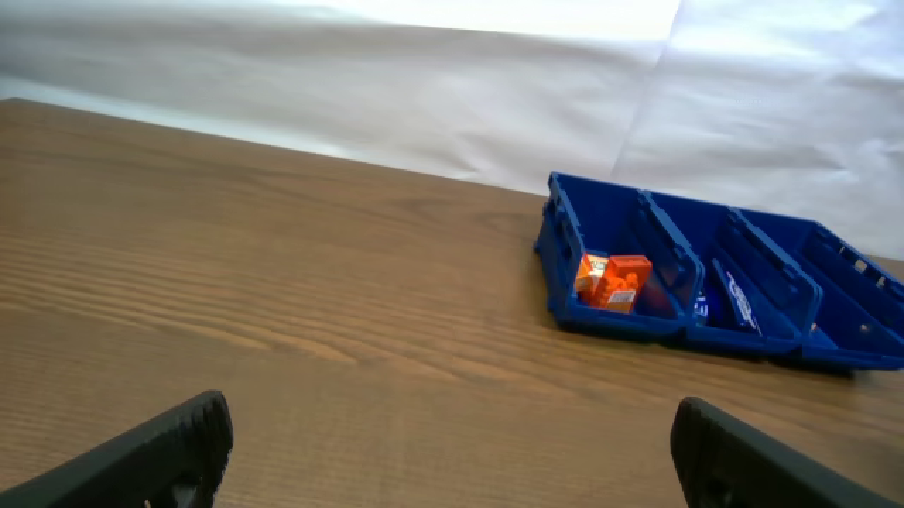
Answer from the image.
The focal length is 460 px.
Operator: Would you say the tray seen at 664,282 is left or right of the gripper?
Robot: right
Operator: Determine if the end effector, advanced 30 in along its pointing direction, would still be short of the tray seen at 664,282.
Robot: nope
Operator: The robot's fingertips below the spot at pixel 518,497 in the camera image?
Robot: nope
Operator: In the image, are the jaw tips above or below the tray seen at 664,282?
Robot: below
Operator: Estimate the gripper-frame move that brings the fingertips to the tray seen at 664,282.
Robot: right by 6.8 in, then down by 4.8 in, then forward by 11.1 in
